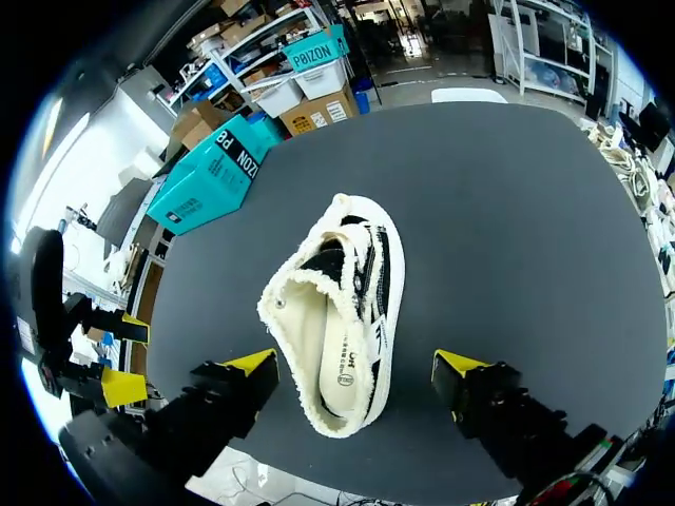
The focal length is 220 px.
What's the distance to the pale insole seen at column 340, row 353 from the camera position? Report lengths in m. About 0.213 meters.
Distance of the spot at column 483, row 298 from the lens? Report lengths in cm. Maybe 20.5 centimeters.
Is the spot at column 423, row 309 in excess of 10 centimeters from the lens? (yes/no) yes
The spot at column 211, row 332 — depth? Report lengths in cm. Somewhere near 32.2 centimeters.
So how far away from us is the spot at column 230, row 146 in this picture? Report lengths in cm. Close to 39.3 centimeters.
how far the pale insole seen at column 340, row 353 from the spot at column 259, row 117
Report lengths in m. It's about 1.816 meters.
